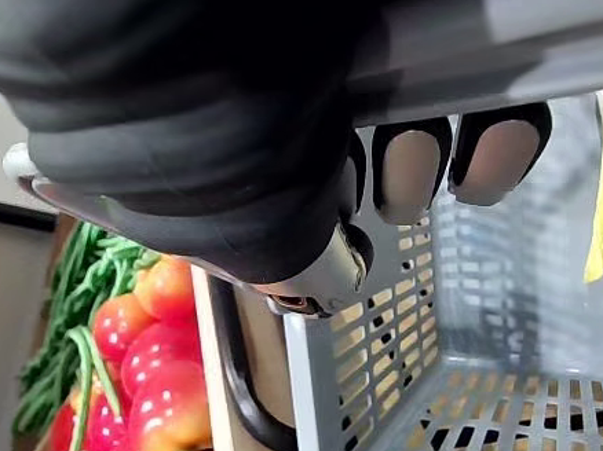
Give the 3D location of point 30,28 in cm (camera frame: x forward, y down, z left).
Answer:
(4.3, -1.8, 2.5)

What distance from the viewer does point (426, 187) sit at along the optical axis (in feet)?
0.335

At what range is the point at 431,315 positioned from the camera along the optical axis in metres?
0.326

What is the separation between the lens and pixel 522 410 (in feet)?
0.847

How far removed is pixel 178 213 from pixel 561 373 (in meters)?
0.323

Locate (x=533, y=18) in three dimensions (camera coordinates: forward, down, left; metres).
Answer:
(0.051, -0.025, -0.029)

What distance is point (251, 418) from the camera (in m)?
0.244

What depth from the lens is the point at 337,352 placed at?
8.91 inches

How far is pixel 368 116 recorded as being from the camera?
0.075 metres

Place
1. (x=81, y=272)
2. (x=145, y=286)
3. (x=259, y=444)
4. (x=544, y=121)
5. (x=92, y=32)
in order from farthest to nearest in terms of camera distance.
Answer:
(x=81, y=272) → (x=145, y=286) → (x=259, y=444) → (x=544, y=121) → (x=92, y=32)

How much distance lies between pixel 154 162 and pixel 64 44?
1.6cm

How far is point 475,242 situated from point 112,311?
14.63 inches

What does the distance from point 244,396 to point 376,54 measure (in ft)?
0.777

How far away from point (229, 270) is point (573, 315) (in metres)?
0.305

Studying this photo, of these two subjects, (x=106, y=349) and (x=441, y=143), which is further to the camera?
(x=106, y=349)

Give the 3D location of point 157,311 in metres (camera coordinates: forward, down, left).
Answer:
(0.410, 0.084, 0.139)

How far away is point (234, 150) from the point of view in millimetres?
53

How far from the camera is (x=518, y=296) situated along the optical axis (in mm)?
310

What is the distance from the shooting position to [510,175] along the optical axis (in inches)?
3.80

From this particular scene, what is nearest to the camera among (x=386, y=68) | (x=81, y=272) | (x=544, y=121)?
(x=386, y=68)

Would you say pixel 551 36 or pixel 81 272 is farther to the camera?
pixel 81 272

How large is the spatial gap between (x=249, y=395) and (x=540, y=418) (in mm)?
186

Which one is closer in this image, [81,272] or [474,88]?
[474,88]
